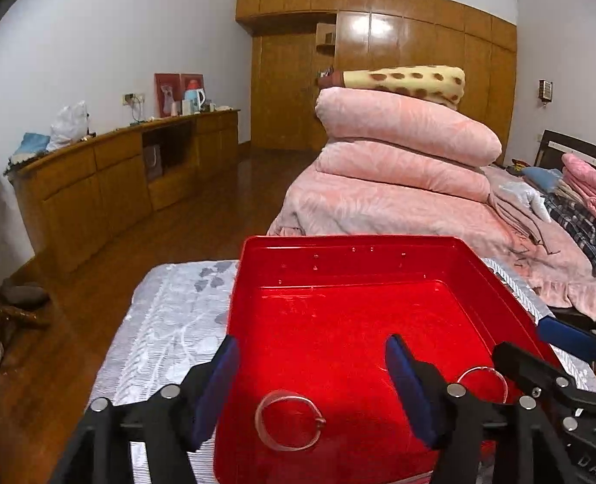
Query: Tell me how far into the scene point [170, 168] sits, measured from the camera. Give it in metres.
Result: 1.850 m
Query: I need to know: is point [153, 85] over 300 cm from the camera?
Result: no
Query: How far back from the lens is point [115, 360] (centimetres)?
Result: 19.2 cm
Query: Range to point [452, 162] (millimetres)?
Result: 769 mm
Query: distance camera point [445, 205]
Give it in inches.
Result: 28.8 in
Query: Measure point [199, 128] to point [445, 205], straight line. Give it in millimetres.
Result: 1919 mm
